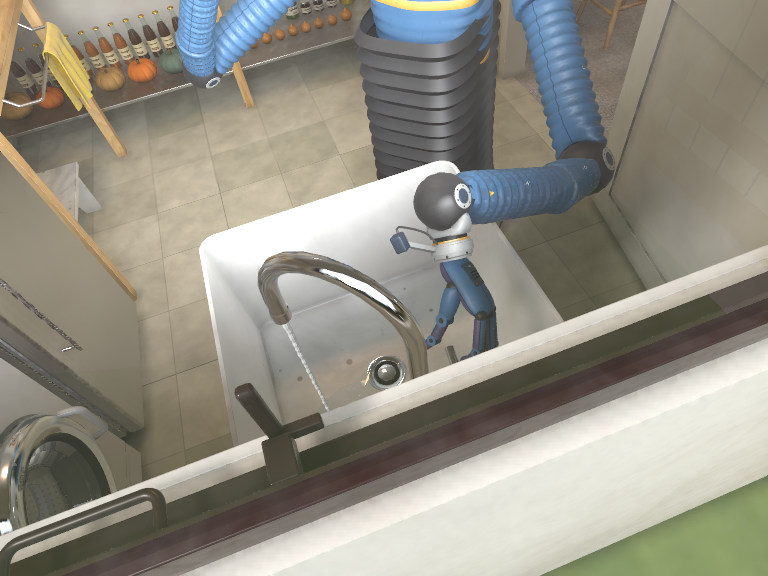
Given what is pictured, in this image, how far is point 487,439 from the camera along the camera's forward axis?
0.40m

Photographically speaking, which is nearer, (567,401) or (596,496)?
(567,401)

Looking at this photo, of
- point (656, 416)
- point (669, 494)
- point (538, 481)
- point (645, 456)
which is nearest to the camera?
point (656, 416)

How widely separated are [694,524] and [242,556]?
1.44 m

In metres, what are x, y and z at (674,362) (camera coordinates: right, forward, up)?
(0.236, 0.417, -0.060)

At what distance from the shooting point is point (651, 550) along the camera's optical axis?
4.526 ft

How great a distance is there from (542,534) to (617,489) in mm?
151

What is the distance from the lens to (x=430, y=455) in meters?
0.39

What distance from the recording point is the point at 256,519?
37.5cm

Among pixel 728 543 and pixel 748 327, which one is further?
pixel 728 543

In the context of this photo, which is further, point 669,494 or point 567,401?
point 669,494

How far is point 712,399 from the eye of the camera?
47.5 centimetres

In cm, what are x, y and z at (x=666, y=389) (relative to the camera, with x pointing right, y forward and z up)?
(25.3, 46.0, -9.1)

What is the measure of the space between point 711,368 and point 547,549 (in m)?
0.64

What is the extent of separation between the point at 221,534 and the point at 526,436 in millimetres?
259

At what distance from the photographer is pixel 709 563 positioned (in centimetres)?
134.8

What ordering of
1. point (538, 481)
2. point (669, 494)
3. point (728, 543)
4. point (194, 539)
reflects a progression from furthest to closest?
point (728, 543) > point (669, 494) > point (538, 481) > point (194, 539)

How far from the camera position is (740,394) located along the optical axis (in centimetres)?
50.1

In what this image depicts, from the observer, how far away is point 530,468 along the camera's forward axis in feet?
1.43

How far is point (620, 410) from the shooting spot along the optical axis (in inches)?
17.84

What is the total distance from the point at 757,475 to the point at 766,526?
0.17 m

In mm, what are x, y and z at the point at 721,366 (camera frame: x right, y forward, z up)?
(306, 466, -71)

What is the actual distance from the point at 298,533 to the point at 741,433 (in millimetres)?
615
